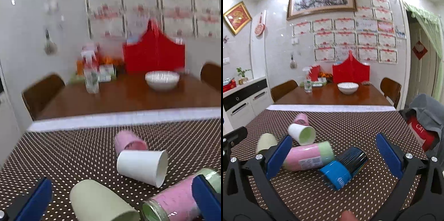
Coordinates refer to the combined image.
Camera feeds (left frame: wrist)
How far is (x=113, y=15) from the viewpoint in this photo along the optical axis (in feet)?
3.818

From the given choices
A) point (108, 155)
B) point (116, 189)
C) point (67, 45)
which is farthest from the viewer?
point (67, 45)

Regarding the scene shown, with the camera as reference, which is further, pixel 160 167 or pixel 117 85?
pixel 117 85

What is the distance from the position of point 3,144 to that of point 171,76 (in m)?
1.393

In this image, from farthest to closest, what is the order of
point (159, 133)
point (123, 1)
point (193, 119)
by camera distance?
point (123, 1) > point (193, 119) > point (159, 133)

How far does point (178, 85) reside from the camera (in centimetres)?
85.9

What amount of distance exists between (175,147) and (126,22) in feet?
3.536

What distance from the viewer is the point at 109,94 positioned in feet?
2.725

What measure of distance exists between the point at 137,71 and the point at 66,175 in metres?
0.933

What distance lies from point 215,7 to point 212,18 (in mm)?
114

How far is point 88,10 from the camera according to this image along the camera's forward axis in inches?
45.25

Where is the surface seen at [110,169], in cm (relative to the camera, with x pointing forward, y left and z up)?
(38.3, 0.1, -13.6)

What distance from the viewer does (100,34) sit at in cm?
123.2

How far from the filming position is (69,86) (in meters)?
1.032

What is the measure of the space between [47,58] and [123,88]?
2.563ft

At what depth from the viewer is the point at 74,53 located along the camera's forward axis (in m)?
1.295

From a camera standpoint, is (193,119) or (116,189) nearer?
(116,189)

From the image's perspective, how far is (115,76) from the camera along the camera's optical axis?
1.093m

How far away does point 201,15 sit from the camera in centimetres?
110.8

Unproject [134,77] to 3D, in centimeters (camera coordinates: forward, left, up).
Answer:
(104.8, -14.7, 20.1)

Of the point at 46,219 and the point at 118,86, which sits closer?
the point at 46,219

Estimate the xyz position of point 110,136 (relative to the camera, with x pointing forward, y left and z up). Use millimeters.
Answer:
(504, 1, -76)

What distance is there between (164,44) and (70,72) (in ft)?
2.462
